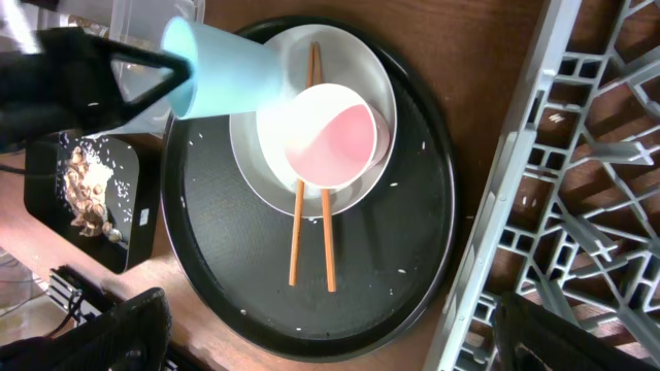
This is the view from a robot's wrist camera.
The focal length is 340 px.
Q: Is pixel <551, 79> farther from the camera than pixel <55, 309>, or is it the other way around?
A: pixel <55, 309>
Q: Point to a pink cup. If it isn't there, say 'NOT_FOUND'.
A: <330, 139>
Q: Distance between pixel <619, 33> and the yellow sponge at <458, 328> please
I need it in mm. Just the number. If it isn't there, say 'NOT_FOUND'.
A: NOT_FOUND
Q: Pixel <538, 73> is how far from the camera, in mm? Just the number.
A: 179
